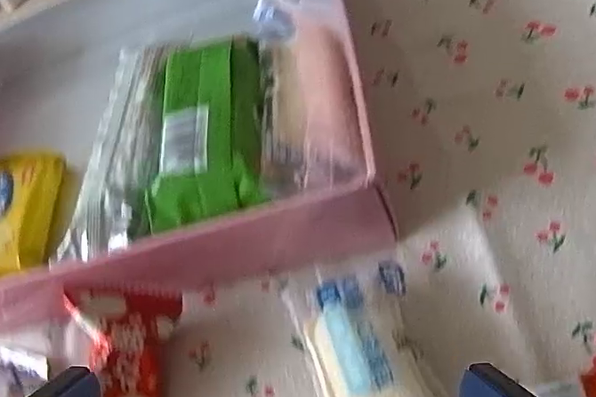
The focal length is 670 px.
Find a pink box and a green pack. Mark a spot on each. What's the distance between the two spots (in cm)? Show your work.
Pink box: at (35, 82), depth: about 41.3 cm
Green pack: at (213, 93), depth: about 28.1 cm
Offset in the image plane: about 13.8 cm
Depth offset = 41.3 - 28.1 = 13.2 cm
Total distance = sqrt(offset in the image plane^2 + depth offset^2) = sqrt(13.8^2 + 13.2^2) = 19.1 cm
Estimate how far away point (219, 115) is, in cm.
27.4
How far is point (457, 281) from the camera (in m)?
0.247
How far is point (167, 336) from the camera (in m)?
0.276
